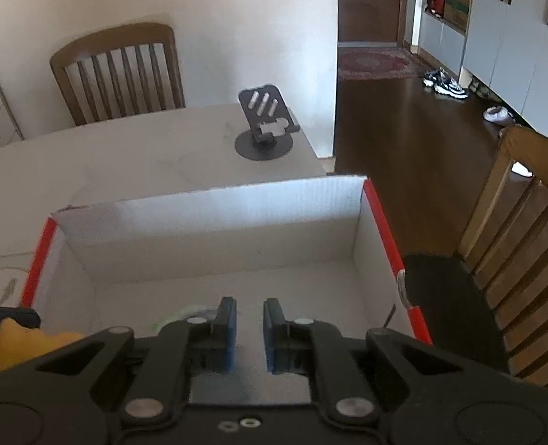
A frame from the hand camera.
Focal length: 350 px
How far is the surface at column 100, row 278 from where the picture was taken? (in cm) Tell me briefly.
The distance from the camera to the surface at column 100, row 278 is 41.4 centimetres.
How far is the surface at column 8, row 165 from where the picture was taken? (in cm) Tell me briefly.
The distance from the camera to the surface at column 8, row 165 is 59.8 centimetres.
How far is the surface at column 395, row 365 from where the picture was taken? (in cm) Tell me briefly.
The distance from the camera to the surface at column 395, row 365 is 7.4 centimetres.
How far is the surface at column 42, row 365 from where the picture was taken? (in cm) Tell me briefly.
The distance from the camera to the surface at column 42, row 365 is 6.7 centimetres.
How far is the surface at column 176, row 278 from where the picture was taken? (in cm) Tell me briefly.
The distance from the camera to the surface at column 176, row 278 is 42.7 centimetres.
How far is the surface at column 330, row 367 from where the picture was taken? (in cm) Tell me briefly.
The distance from the camera to the surface at column 330, row 367 is 7.5 centimetres.
